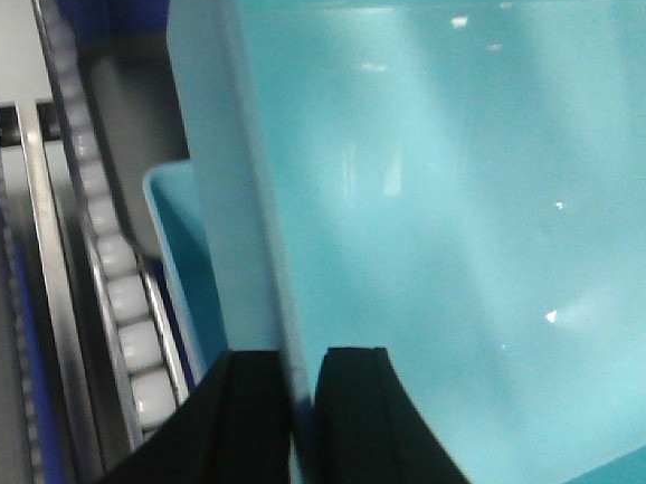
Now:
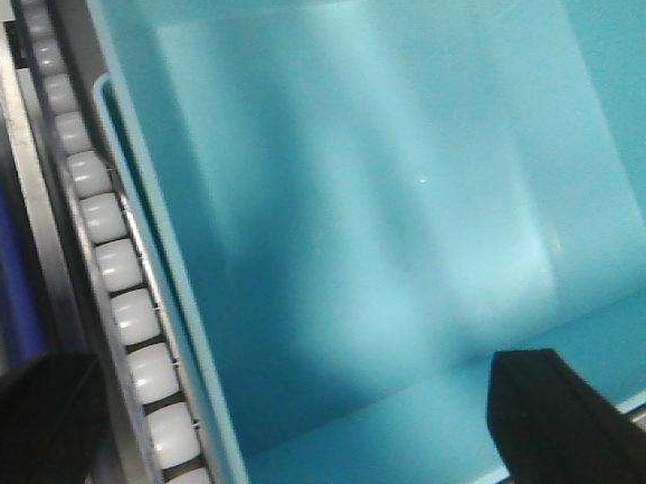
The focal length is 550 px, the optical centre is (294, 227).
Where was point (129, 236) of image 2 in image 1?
[151, 317]
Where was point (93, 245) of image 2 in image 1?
[116, 326]
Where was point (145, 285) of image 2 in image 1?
[166, 368]
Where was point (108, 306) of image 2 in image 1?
[128, 389]
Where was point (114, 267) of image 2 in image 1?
[135, 349]
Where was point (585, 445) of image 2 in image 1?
on the gripper
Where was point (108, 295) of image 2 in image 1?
[129, 378]
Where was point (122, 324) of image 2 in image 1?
[140, 408]
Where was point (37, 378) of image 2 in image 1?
on the gripper
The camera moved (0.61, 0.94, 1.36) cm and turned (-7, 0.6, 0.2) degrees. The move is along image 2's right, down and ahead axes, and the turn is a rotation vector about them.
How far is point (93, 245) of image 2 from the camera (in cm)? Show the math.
Match in image 1: (116, 326)
Lens distortion: small
Without the rotation = (116, 326) rotated by (7, -0.6, -0.2) degrees = (112, 259)
Parallax in x = 112 − 93 = 19 px
Pixels from centre = 112 − 294 = -182 px
Depth = (focal length × move right − pixels from centre × move ahead) / parallax = (550 × 0.61 − (-182) × 1.36) / 19 = (335.5 − (-247.52)) / 19 = 583.02 / 19 = 30.7 cm
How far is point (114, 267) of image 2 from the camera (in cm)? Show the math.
Match in image 1: (135, 349)
Lens distortion: small
Without the rotation = (135, 349) rotated by (7, -0.6, -0.2) degrees = (132, 281)
Parallax in x = 132 − 114 = 18 px
Pixels from centre = 132 − 294 = -162 px
Depth = (focal length × move right − pixels from centre × move ahead) / parallax = (550 × 0.61 − (-162) × 1.36) / 18 = (335.5 − (-220.32)) / 18 = 555.82 / 18 = 30.9 cm
